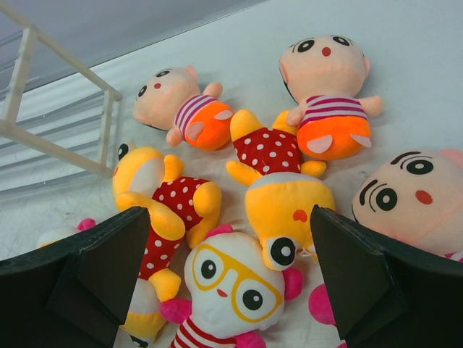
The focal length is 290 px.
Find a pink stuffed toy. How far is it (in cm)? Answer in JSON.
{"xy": [239, 295], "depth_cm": 29.0}
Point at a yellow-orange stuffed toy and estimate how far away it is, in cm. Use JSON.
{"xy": [283, 192], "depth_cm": 30.1}
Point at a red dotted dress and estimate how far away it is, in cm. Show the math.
Pixel: (269, 150)
Opposite edges: (237, 152), (298, 149)
Size in pixels = √((298 - 237)² + (152 - 149)²) = 61 px
True size ≈ 8.0 cm
Depth = focal length × true size / size in pixels = 290 × 8.0 / 61 = 38.0 cm
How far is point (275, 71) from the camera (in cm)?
47.6
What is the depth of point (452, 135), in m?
0.347
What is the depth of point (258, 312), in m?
0.290
